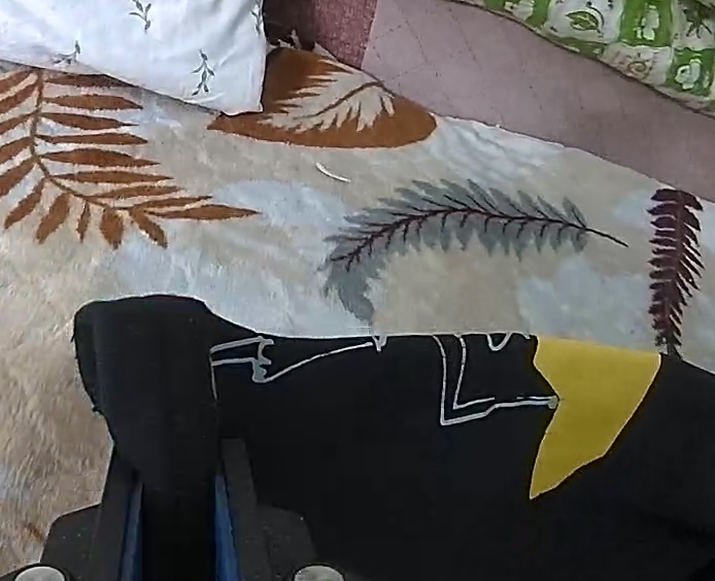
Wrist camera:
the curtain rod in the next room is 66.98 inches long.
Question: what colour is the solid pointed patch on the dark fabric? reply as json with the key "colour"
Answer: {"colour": "yellow"}

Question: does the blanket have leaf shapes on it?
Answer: yes, it does

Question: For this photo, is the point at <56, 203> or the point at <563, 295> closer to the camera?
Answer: The point at <56, 203>

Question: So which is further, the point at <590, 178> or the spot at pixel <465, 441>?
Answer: The point at <590, 178>

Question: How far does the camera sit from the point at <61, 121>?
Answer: 31.1 cm

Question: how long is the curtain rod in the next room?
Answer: the curtain rod is 66.98 inches long.

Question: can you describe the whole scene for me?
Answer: a gripper reaches in from the bottom left over a piece of black fabric with white line art and a bright patch. the fabric lies on a fluffy leaf-patterned blanket, with a white sprig-print pillow at the top left. a mauve quilted surface and some green and white patterned fabric are at the top right.

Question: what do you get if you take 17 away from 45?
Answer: 28

